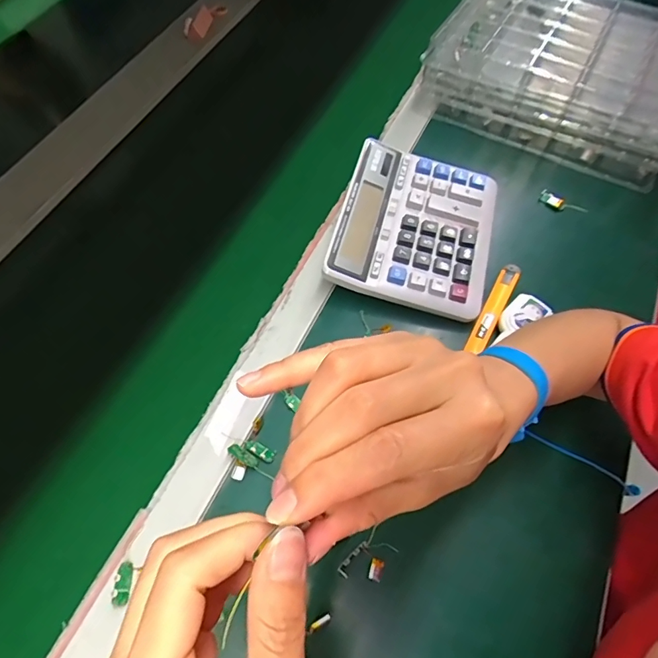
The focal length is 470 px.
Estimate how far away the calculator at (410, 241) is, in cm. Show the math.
Edge pixels: (338, 215), (487, 262)
Physical span ~ 16.3 cm
Span in the image = sqrt((487 - 338)**2 + (262 - 215)**2) = 156 px
Distance = focal length * physical span / span in the image = 470 * 16.3 / 156 = 49.1 cm
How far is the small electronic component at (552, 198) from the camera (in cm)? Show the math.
Edge pixels: (540, 194), (564, 207)
Physical span ~ 3.1 cm
Span in the image = sqrt((564 - 540)**2 + (207 - 194)**2) = 27 px
Distance = focal length * physical span / span in the image = 470 * 3.1 / 27 = 54.0 cm
